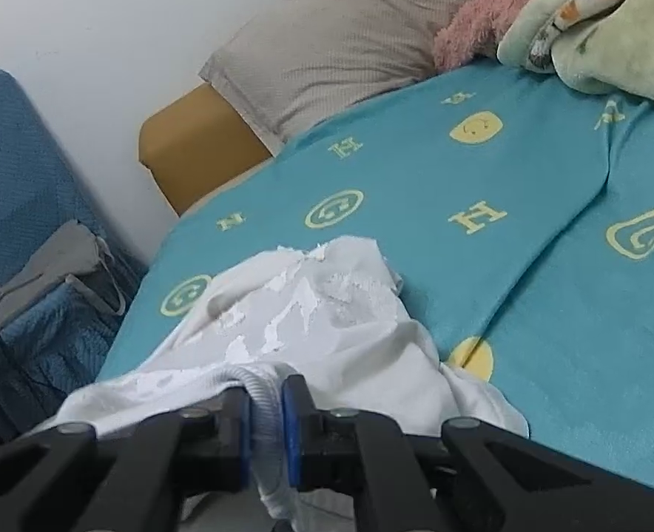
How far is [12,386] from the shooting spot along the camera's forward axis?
37.33 inches

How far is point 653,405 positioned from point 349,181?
49.9 centimetres

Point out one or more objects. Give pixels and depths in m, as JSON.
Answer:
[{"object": "teal bedsheet", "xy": [621, 316], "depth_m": 0.302}, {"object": "grey pillow", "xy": [371, 12], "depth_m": 0.915}, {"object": "white T-shirt", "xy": [312, 316], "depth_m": 0.311}]

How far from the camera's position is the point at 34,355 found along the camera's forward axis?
93.5cm

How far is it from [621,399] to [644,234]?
16.3cm

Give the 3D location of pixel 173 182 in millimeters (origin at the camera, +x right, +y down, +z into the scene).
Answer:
(-313, -173, 1092)

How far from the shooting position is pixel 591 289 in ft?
1.094

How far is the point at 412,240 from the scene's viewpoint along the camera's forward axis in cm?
48.5

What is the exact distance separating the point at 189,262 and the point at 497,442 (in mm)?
689

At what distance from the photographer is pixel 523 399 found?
0.919 feet

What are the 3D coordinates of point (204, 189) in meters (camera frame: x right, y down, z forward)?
(-0.245, -0.154, 1.085)

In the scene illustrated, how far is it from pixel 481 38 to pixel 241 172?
20.54 inches

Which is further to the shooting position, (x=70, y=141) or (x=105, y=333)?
(x=70, y=141)

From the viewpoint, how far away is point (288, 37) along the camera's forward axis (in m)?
0.945

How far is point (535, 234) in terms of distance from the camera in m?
0.407

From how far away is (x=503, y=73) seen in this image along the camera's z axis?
29.90 inches

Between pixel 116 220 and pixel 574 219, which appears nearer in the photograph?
pixel 574 219

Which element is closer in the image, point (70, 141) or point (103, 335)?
point (103, 335)
